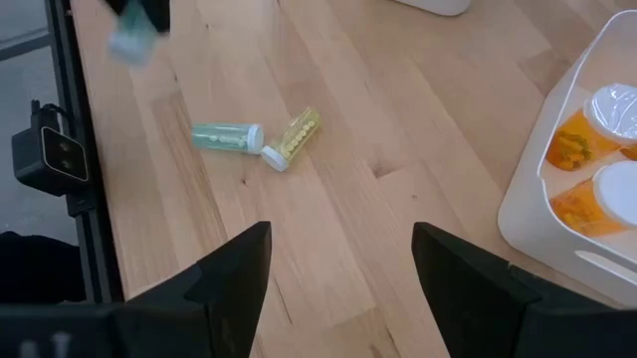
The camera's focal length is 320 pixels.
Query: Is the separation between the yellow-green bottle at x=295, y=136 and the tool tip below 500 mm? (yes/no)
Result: yes
